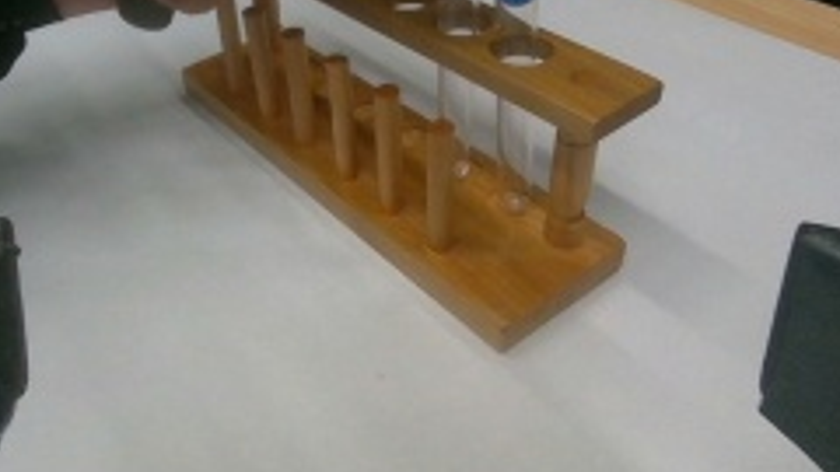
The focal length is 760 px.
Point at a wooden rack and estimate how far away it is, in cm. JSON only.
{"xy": [502, 263], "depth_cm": 28.7}
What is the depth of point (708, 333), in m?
0.272
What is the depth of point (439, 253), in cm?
29.4
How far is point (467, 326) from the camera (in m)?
0.284
